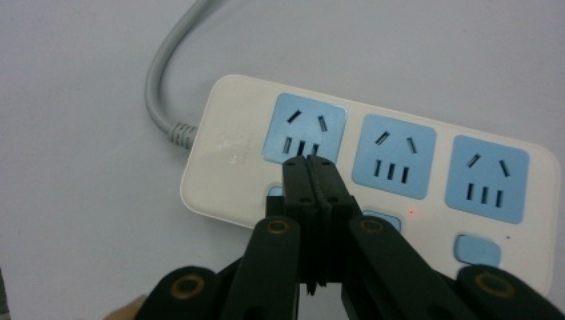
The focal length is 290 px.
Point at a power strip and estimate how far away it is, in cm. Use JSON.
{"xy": [461, 183], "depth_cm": 12.9}
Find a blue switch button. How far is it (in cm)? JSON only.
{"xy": [477, 251], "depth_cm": 12.3}
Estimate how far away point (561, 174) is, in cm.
15.8
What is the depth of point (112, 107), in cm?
17.4
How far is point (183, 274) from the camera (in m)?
0.060
